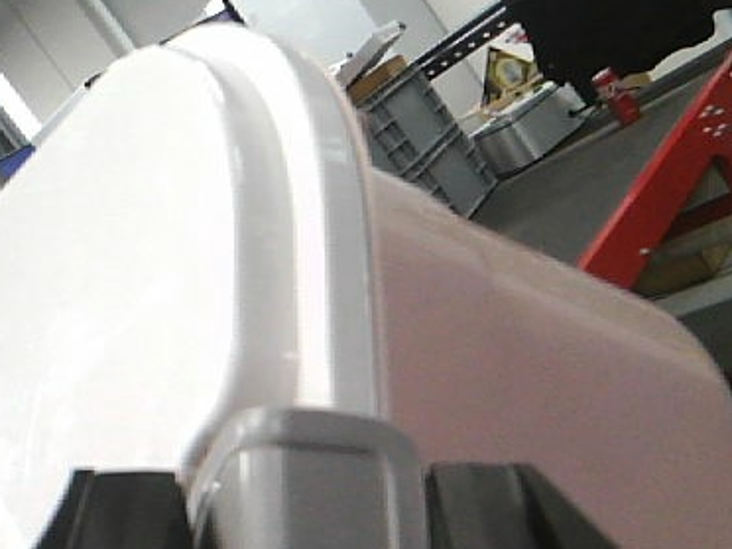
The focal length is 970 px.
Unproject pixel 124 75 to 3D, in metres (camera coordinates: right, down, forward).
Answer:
(-0.053, -0.044, 0.210)

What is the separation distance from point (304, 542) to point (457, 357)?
0.277 feet

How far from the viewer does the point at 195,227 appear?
0.17 metres

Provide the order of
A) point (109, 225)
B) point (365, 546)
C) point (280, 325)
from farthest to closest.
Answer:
point (109, 225) → point (280, 325) → point (365, 546)

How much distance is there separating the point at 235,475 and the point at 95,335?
0.08 m

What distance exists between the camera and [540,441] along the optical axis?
0.659 feet

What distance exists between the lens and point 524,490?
104 millimetres

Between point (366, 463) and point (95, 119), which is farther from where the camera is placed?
point (95, 119)

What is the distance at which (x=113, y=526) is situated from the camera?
9.4 centimetres

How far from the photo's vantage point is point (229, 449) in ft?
0.36

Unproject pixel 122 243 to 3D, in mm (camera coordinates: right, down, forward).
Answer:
(-46, -6, 183)

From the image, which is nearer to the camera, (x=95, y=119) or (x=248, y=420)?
(x=248, y=420)

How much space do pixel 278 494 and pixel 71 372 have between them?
88mm

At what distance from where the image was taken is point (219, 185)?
0.541ft

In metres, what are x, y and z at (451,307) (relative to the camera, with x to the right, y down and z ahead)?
(0.016, 0.006, 0.181)

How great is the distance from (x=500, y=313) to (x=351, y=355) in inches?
2.33

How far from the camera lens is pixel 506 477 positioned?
0.11 metres

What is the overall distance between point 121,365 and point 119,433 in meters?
0.01

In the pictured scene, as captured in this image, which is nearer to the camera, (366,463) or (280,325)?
(366,463)

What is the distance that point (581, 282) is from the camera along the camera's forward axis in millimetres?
247

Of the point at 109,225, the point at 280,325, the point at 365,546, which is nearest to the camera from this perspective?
the point at 365,546

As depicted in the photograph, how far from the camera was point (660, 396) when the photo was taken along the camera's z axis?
0.25m

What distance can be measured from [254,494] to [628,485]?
0.14 metres
